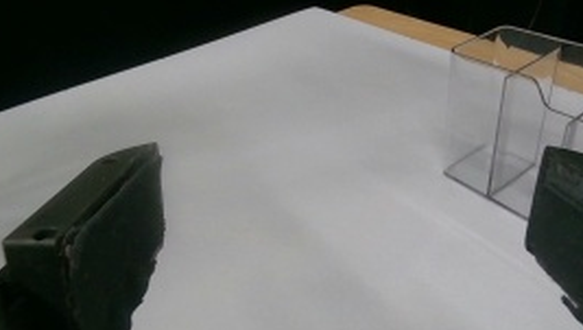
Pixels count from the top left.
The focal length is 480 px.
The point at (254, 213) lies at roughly 35.4cm from the camera.
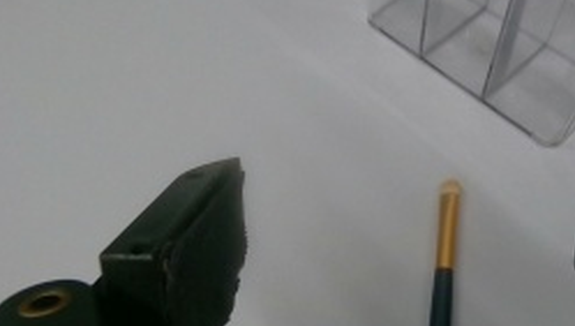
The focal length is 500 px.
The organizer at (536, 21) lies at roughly 18.6cm from the camera.
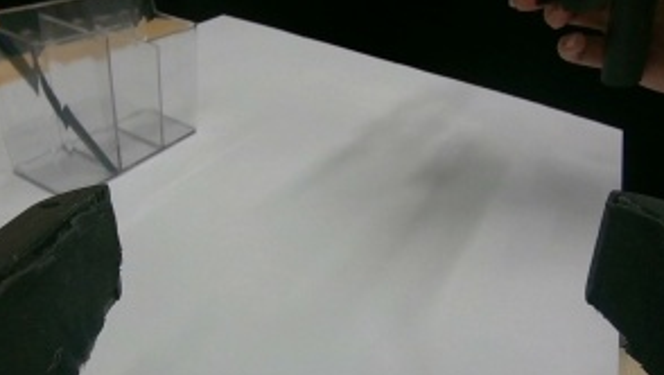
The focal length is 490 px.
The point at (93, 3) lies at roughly 32.8cm from the camera.
